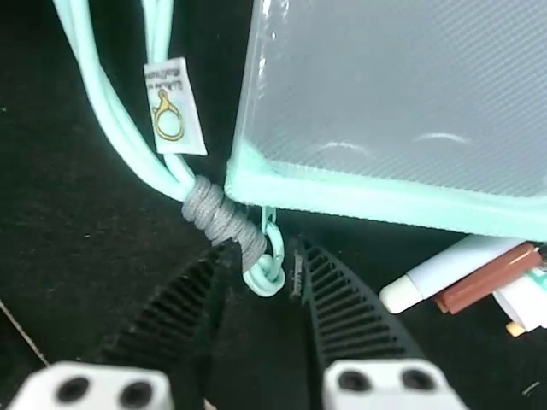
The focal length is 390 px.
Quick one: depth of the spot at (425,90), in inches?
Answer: 5.2
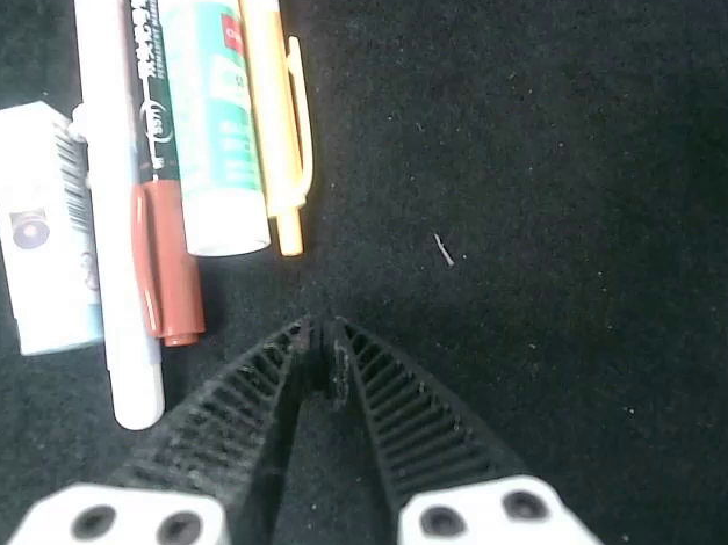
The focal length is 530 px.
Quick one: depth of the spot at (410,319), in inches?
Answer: 5.3
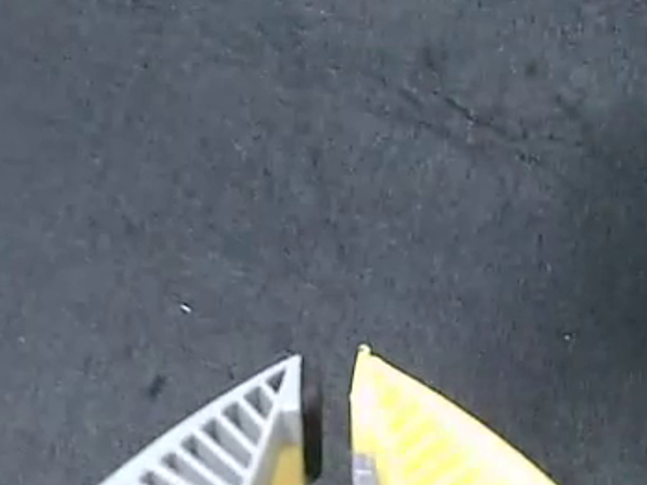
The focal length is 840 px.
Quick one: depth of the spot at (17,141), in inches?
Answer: 10.1
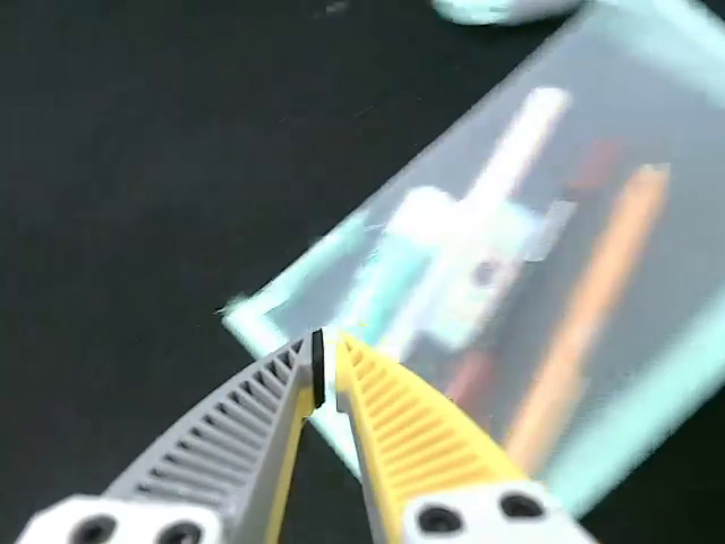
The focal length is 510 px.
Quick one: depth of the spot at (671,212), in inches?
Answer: 8.1
